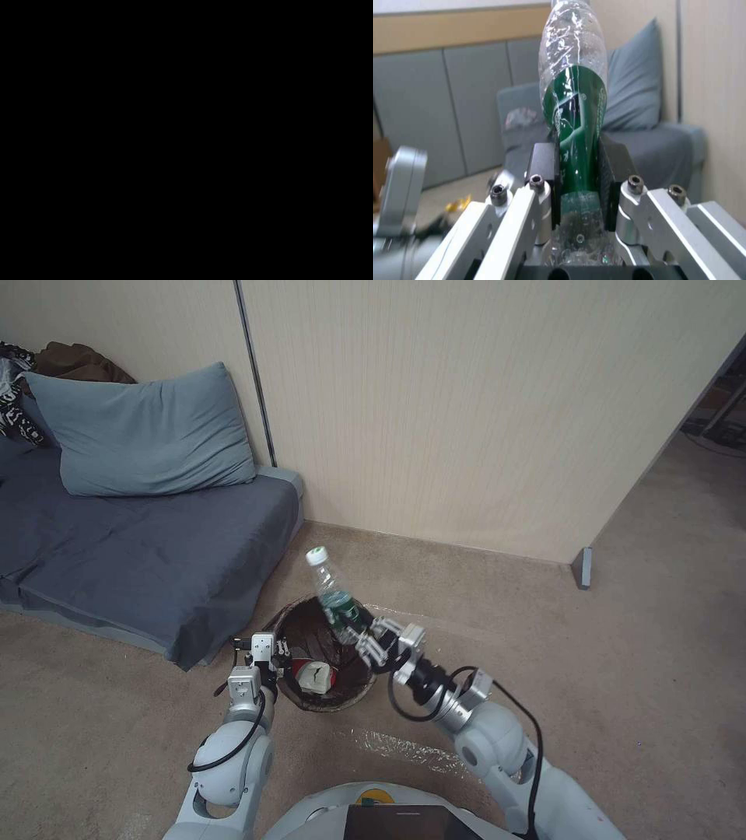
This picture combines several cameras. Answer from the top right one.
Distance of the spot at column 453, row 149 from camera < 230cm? Yes
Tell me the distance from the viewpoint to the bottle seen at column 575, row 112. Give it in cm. Roughly 12cm
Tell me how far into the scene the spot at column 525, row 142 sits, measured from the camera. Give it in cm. Roughly 108cm
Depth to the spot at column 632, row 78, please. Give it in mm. Roughly 929mm
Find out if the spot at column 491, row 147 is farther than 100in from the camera No
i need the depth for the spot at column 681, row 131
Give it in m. Roughly 0.77m
